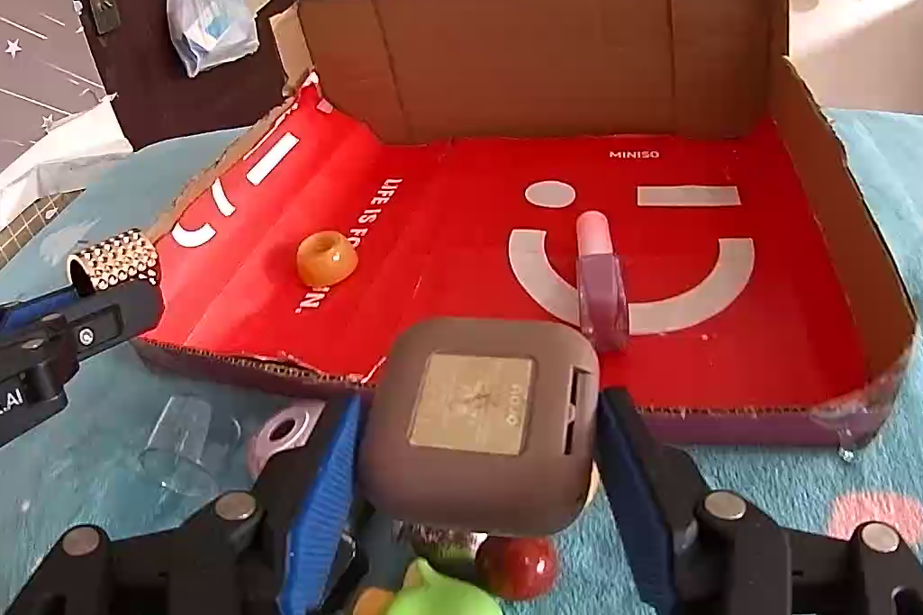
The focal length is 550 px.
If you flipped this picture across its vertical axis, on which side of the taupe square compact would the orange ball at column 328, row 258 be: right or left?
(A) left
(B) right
B
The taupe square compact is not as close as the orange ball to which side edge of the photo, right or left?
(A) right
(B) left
B
